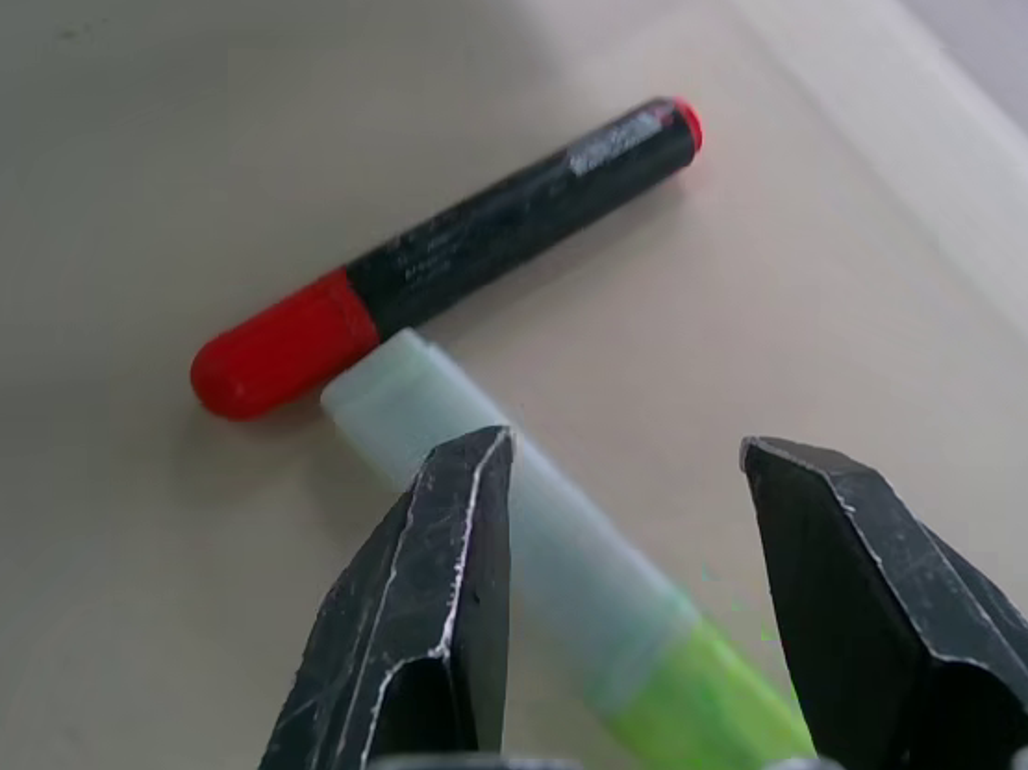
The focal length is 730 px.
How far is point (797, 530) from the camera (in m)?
0.081
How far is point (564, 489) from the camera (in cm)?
12.2
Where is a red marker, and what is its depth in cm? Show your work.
Pixel: (454, 254)
Opposite edges: (201, 399), (695, 114)
Apparent size = √((695 − 201)² + (399 − 114)²) = 570 px
Actual size ≈ 11.4 cm
Depth = focal length × actual size / apparent size = 730 × 11.4 / 570 = 14.6 cm
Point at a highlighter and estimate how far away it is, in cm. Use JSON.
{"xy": [567, 604], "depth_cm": 11.6}
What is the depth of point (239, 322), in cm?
13.5
